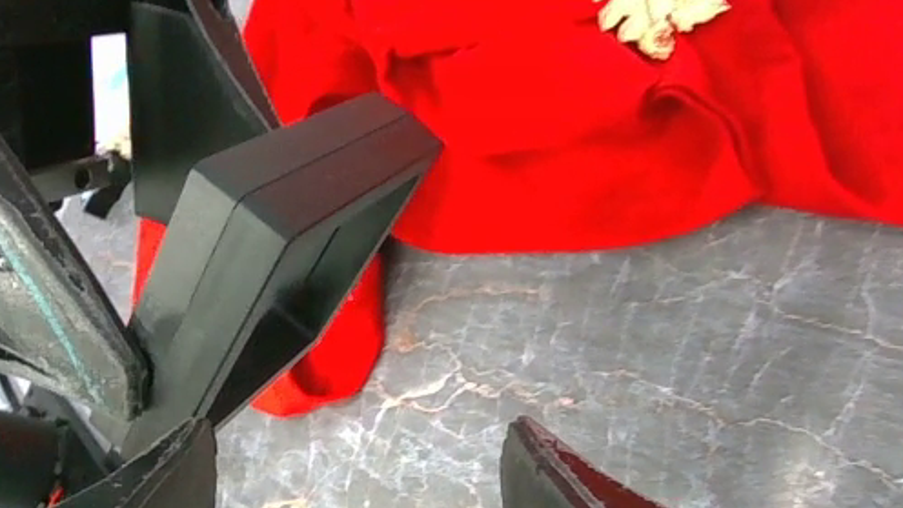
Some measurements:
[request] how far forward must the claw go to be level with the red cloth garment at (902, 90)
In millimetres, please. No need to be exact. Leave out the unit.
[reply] 105
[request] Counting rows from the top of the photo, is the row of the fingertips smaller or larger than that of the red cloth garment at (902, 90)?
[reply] larger
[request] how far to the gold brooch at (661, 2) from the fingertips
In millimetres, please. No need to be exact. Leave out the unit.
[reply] 201
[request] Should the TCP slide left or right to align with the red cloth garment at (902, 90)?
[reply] right
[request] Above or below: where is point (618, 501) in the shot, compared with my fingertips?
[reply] below
